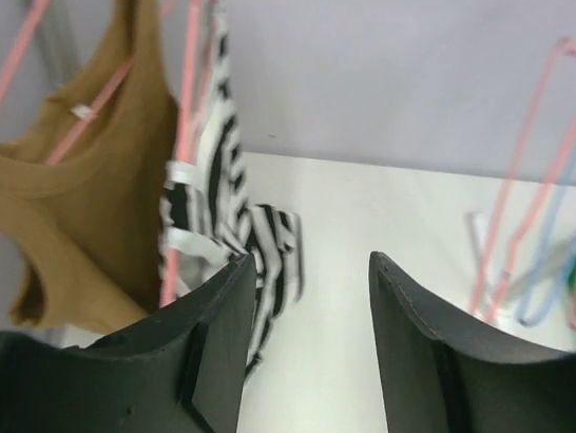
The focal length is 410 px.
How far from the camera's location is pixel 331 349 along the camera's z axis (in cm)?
62.5

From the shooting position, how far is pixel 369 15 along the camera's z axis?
58.1 cm

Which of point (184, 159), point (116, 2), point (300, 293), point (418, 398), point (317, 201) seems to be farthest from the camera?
point (317, 201)

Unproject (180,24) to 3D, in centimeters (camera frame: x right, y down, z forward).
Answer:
(-15.4, -27.7, 59.4)

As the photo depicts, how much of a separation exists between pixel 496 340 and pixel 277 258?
22.69 inches

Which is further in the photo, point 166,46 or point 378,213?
point 378,213

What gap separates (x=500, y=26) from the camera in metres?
0.591

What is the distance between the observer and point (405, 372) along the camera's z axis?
0.090 metres

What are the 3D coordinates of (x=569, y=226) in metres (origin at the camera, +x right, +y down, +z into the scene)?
(0.601, 0.022, 0.845)

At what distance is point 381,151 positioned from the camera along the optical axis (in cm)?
82.4

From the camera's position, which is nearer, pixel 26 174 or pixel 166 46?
pixel 26 174

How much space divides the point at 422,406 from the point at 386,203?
742 mm

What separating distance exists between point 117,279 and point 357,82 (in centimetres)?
48.0

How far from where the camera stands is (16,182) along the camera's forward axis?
0.272 m

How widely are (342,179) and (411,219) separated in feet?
0.511

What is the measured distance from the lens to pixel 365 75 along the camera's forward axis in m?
0.669

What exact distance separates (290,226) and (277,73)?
0.254 metres

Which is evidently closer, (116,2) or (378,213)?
(116,2)

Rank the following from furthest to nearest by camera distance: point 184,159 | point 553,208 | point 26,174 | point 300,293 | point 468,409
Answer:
point 553,208 > point 300,293 > point 26,174 > point 184,159 > point 468,409

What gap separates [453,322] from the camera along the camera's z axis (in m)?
0.084

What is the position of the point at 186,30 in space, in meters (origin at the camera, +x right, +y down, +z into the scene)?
(-0.148, -0.272, 0.601)

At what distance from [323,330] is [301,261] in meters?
0.120

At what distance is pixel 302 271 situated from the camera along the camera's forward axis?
27.10 inches
